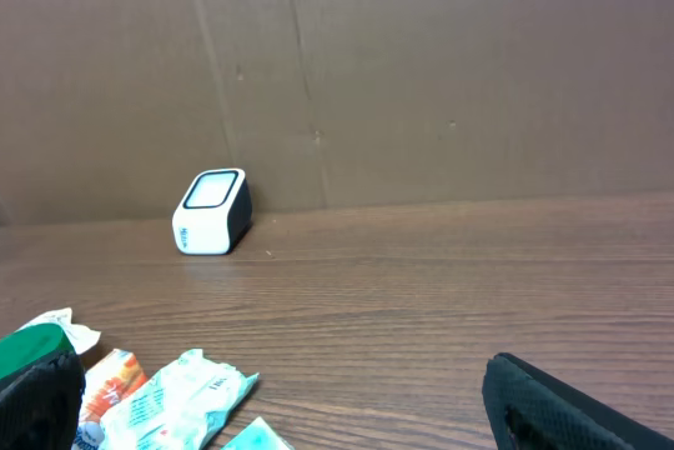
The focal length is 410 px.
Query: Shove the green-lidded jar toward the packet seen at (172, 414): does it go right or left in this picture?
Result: right
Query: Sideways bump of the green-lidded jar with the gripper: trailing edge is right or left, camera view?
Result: right
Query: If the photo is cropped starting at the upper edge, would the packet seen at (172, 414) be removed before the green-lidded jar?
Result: no
